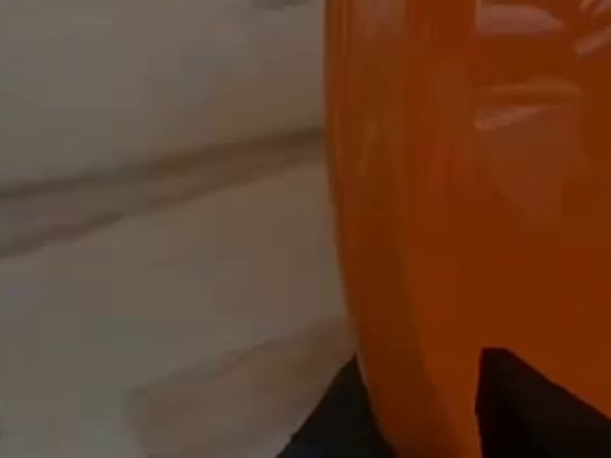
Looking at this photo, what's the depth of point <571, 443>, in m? 0.070 m
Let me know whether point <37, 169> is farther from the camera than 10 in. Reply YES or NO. NO
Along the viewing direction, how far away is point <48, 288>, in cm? 19.1 cm
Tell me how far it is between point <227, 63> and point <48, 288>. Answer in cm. 7.9 cm
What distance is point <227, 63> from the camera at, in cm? 20.8 cm
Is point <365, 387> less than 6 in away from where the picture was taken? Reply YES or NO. YES
